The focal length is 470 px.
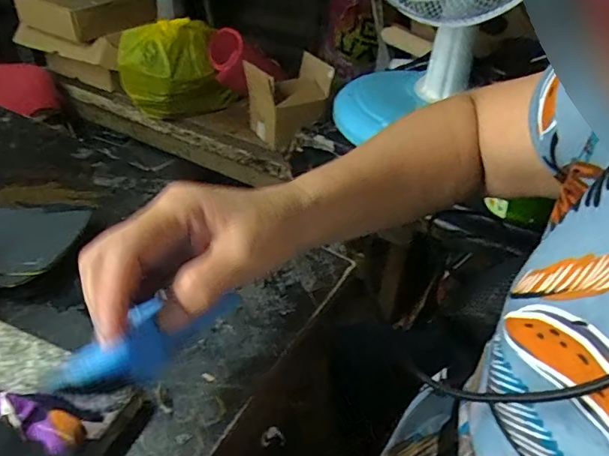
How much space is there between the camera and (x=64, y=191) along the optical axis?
1.583ft

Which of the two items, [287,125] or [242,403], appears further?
[287,125]

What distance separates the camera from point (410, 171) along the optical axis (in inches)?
12.99

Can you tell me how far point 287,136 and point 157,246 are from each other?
821 millimetres

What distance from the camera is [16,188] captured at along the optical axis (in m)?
0.483

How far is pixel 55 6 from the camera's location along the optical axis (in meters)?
1.139

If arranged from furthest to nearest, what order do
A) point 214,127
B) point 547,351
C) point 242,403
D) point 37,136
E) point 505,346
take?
point 214,127 → point 37,136 → point 242,403 → point 505,346 → point 547,351

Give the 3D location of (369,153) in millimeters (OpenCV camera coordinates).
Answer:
(46, -53, 335)

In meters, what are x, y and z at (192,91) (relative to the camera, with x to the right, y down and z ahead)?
(-0.255, -0.313, 1.074)

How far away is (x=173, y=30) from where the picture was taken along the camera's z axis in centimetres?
102.0

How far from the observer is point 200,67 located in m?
1.067

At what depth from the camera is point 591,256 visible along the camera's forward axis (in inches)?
9.15

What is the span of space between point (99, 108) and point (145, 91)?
1.183 feet

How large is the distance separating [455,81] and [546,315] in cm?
59.1

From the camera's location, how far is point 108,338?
0.198 metres

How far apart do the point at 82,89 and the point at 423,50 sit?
0.961m

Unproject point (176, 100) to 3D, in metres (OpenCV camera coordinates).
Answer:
(-0.291, -0.290, 1.066)

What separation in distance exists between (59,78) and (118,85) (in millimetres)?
204

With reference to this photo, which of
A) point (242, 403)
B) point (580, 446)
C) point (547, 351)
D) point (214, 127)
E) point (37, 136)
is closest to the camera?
point (580, 446)

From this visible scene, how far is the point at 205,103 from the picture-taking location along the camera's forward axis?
44.38 inches

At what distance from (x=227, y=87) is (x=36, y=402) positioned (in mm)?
969

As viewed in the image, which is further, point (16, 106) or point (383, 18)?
point (383, 18)

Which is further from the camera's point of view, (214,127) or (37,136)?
(214,127)
